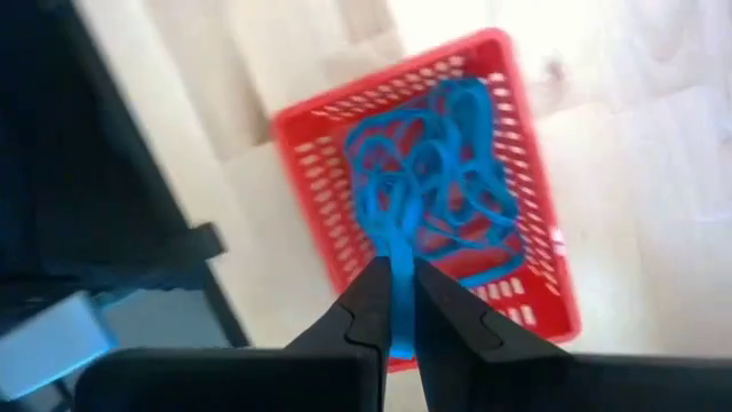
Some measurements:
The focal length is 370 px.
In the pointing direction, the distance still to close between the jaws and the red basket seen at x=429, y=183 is 0.100m.
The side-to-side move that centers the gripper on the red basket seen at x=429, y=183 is 0.023m right.
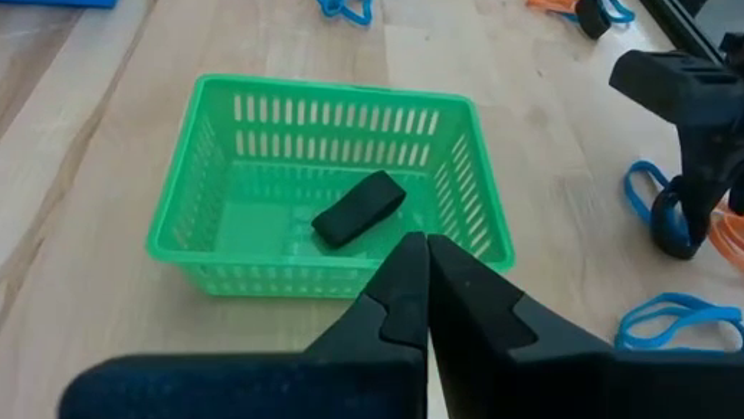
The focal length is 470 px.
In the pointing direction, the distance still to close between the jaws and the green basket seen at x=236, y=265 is 0.062m.
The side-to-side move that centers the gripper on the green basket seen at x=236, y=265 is 0.068m left.
